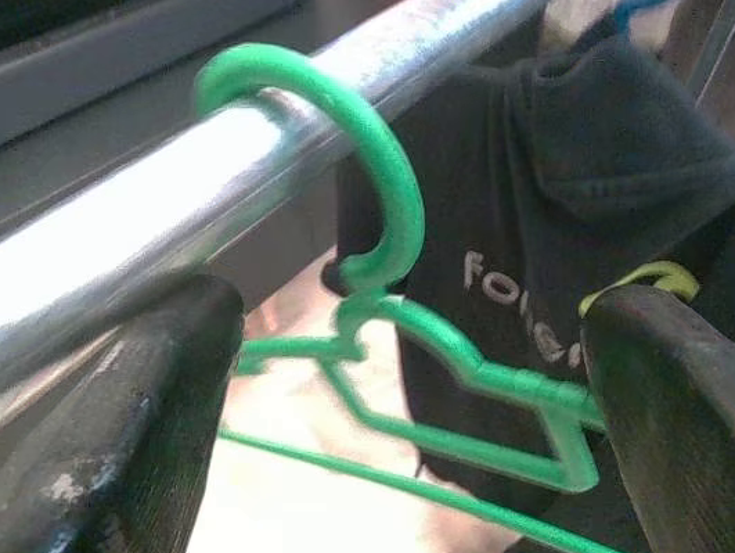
Tell me which of the point at [649, 527] and the point at [512, 312] sits nearer to the lens.
=> The point at [649, 527]
please estimate depth for the point at [548, 78]
[cm]
=> 23.2 centimetres
distance from camera to the point at [666, 422] in cm?
=> 7.2 centimetres
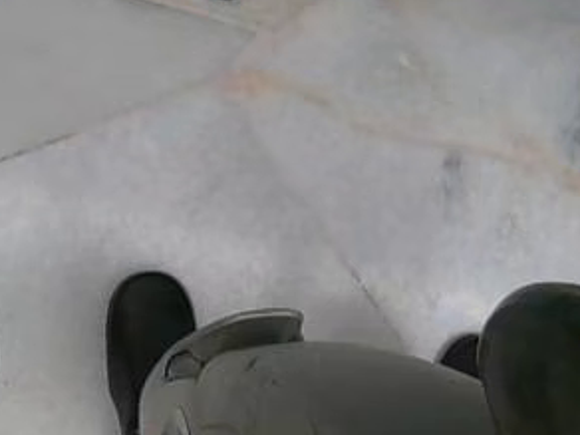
Tell me which of the point at [275, 414] and the point at [136, 177] sits nearer to the lens.
=> The point at [275, 414]
please estimate depth for the point at [366, 316]
[cm]
=> 63.3 centimetres
distance from camera to the point at [94, 191] in cm?
=> 58.6 centimetres
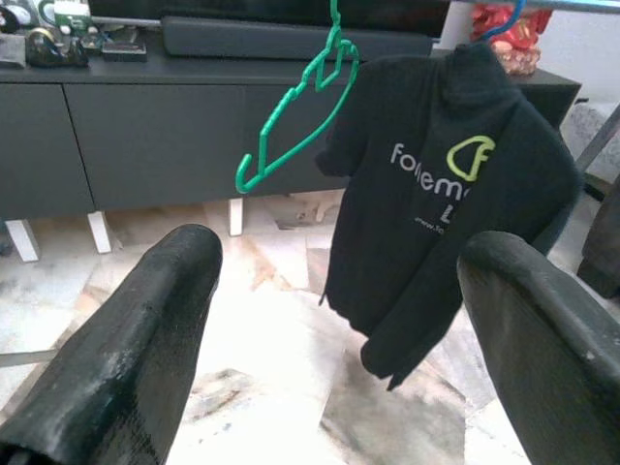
Tell me which of the point at [73, 194] and the point at [187, 449] sits nearer to the lens.
=> The point at [187, 449]
please estimate depth for the point at [296, 274]
[cm]
=> 117.2 centimetres
distance from camera to the point at [123, 32] in cm?
=> 97.4 centimetres
